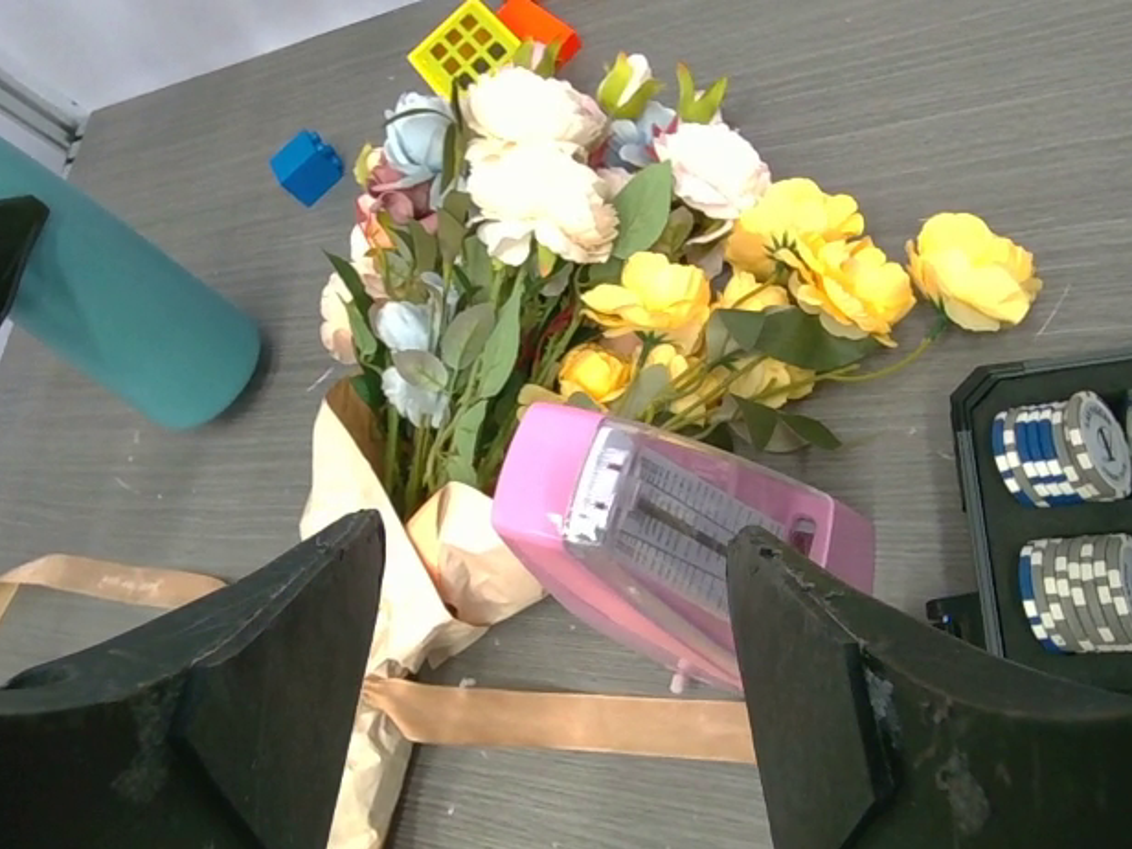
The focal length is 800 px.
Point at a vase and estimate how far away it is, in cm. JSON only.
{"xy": [116, 307], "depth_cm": 47.8}
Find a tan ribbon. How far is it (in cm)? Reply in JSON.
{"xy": [462, 717], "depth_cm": 37.1}
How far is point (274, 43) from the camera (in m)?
0.716
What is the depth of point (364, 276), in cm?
47.4
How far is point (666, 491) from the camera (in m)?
0.217
